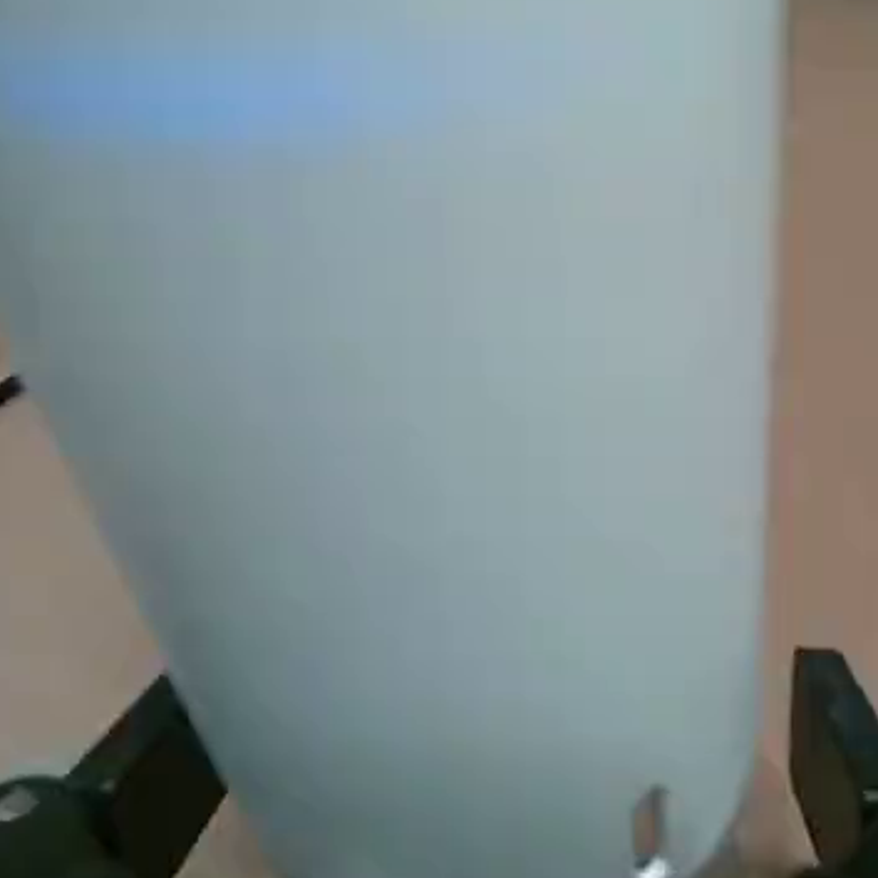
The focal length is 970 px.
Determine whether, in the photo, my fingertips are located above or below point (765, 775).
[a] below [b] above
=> b
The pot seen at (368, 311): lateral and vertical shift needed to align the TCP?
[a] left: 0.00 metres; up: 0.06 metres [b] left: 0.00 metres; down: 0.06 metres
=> a
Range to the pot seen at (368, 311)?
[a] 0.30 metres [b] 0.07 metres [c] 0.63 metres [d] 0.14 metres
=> b
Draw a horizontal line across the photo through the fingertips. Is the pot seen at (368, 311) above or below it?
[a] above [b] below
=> a
